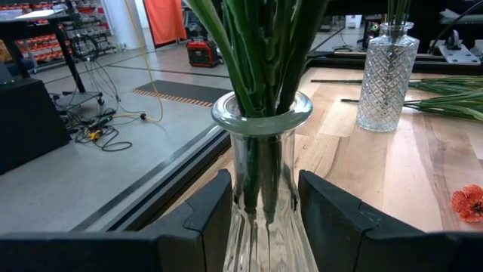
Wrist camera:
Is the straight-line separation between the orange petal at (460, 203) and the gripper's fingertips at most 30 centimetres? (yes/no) yes
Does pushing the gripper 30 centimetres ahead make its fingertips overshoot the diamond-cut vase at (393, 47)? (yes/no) yes
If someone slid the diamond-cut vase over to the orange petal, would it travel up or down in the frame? down
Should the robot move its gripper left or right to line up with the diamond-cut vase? right
